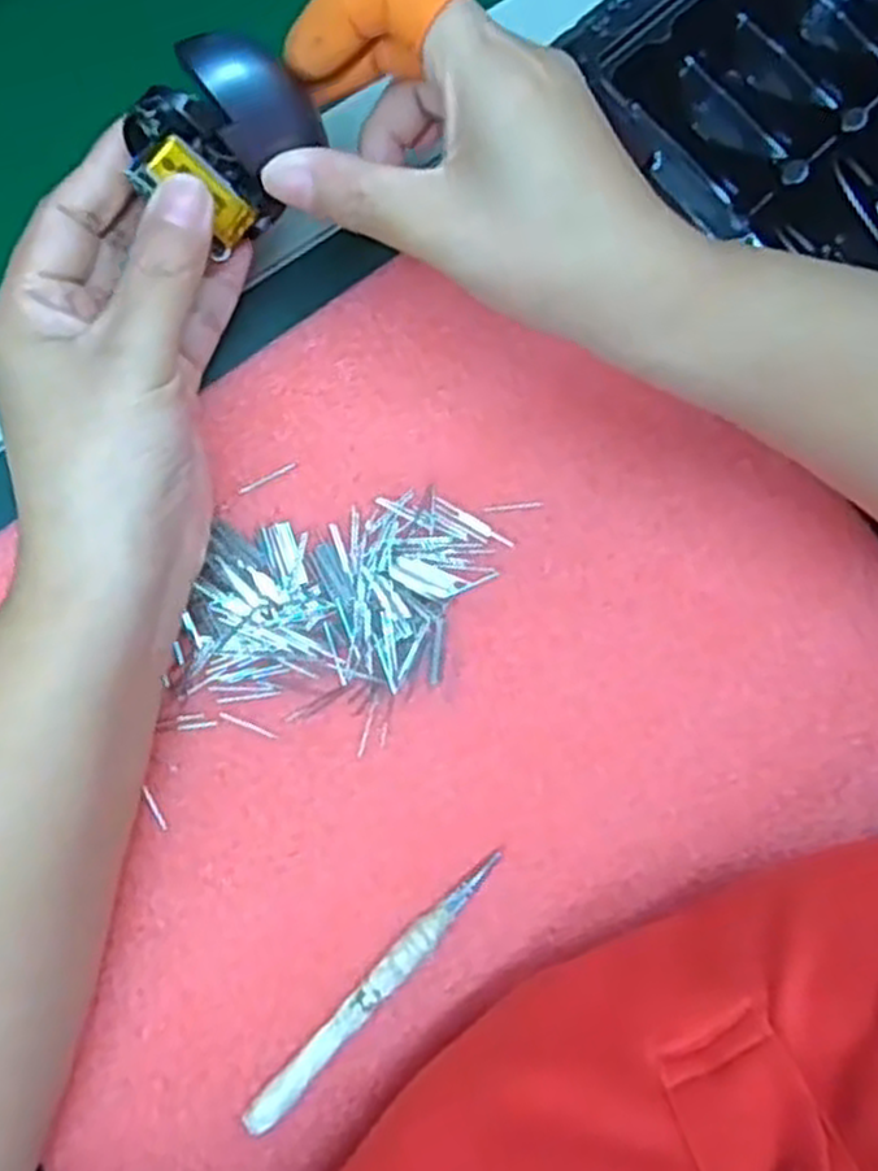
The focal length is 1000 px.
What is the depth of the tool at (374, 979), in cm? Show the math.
Opposite edges: (499, 852), (247, 1133)
Real size across the view ≈ 12.1 cm
Size in pixels = √((499 − 247)² + (1133 − 852)²) = 377 px
Depth = focal length × real size ÷ size in pixels = 1000 × 12.1 ÷ 377 = 32.1 cm
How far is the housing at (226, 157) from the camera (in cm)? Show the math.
Opposite edges: (253, 42), (141, 195)
Real size across the view ≈ 5.8 cm
Size in pixels = √((253 − 141)² + (195 − 42)²) = 190 px
Depth = focal length × real size ÷ size in pixels = 1000 × 5.8 ÷ 190 = 30.5 cm
